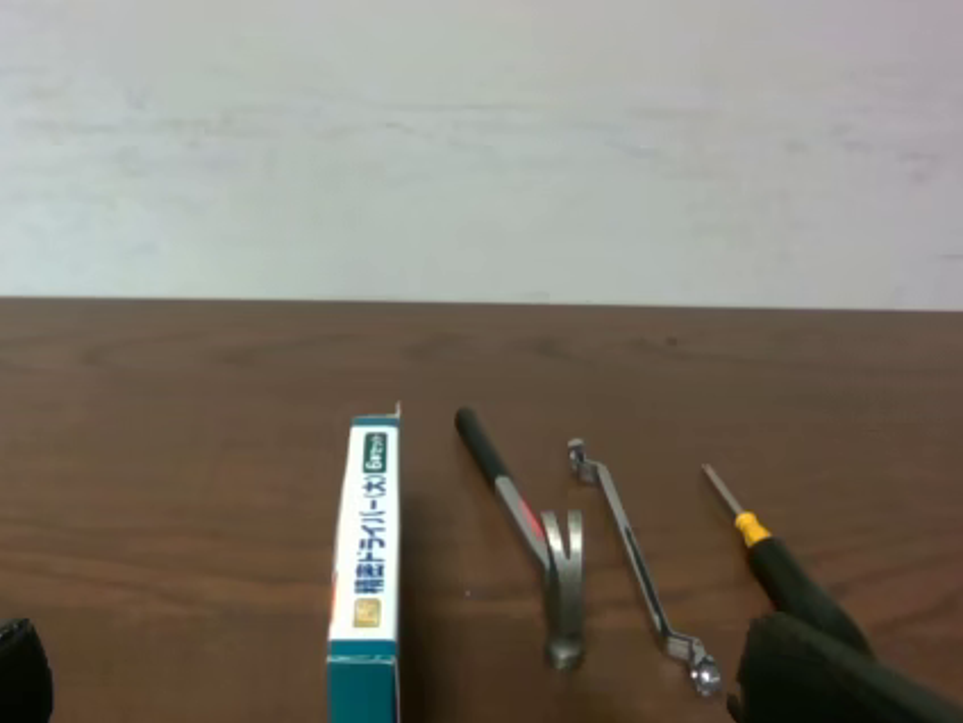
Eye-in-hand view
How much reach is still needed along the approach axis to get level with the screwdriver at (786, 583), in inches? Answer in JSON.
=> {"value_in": 7.4}
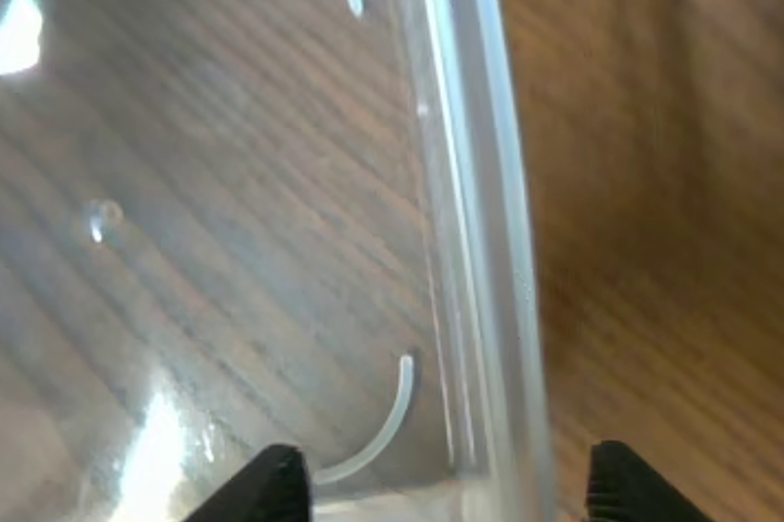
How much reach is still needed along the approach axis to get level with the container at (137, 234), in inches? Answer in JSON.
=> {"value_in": 3.8}
